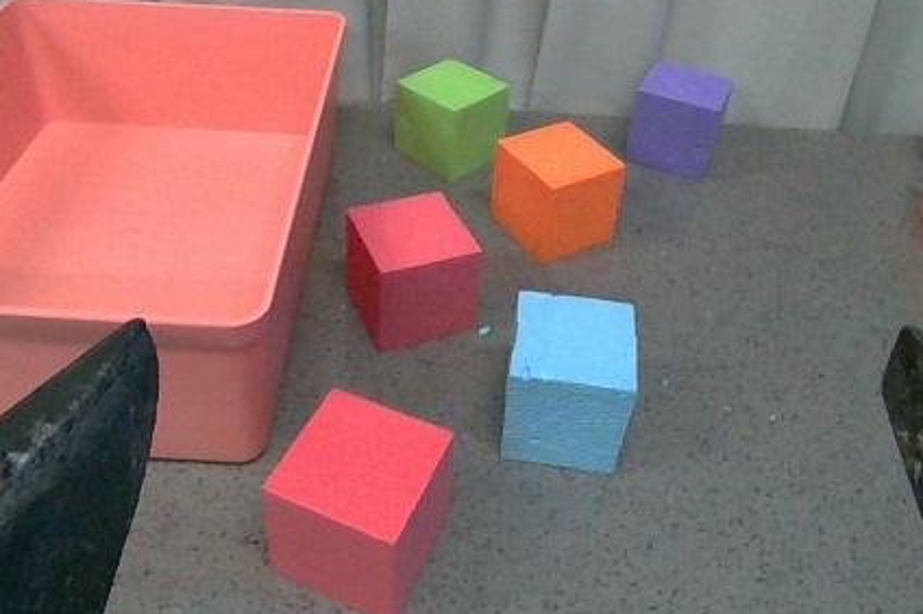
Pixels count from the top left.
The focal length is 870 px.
<question>If the hand keeps moving straight where it points, how far until the fingertips are level with the red cube @ (x=355, y=499)?</question>
<answer>6.3 inches.</answer>
<question>To aim at the red cube @ (x=355, y=499), where should the TCP go, across and up or down?</question>
<answer>1.6 inches to the left and 8.1 inches down, roughly.</answer>
